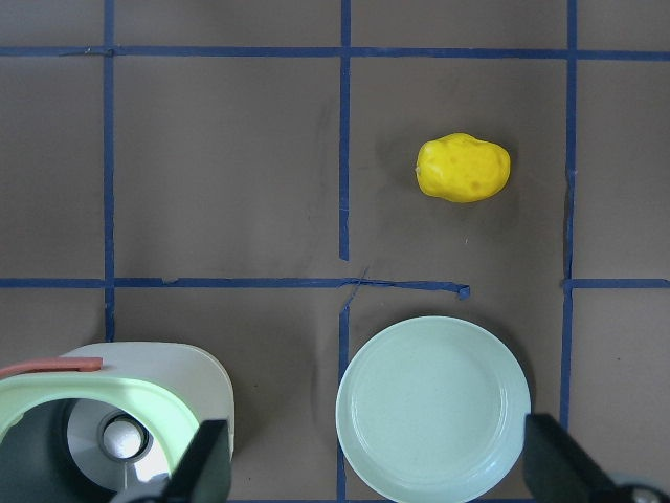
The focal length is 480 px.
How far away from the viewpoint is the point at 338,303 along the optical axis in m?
0.51

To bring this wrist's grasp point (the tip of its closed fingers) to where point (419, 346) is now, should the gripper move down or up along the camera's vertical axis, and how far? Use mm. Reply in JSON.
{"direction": "down", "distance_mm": 42}

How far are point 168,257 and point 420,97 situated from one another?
310 millimetres

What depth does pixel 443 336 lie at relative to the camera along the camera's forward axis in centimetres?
50.0

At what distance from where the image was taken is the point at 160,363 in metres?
0.41

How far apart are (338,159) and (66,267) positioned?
30.5cm

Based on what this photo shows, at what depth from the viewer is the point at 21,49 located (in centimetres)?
49.2

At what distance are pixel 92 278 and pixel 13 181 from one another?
0.13 metres

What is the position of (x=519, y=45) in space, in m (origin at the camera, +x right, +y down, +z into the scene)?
(0.185, -0.210, 0.500)

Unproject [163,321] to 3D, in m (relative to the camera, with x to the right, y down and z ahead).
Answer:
(-0.186, 0.076, 0.508)

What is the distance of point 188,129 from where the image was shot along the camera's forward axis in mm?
499

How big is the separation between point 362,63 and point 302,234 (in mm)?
187

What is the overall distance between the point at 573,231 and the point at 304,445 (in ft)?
1.20

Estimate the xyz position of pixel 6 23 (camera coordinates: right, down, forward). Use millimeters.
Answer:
(-343, -230, 491)

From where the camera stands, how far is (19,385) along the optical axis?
34.5 cm

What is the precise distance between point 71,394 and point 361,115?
0.36 meters

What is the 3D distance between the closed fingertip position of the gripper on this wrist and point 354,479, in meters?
0.40

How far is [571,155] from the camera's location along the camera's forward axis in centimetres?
50.6

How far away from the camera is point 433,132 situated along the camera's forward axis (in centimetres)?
50.3

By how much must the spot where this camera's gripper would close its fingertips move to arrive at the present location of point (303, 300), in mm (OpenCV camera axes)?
(-51, -5, 349)

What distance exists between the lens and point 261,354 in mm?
511

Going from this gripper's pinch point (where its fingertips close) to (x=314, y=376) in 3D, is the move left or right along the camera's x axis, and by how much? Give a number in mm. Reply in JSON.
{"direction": "left", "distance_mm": 39}
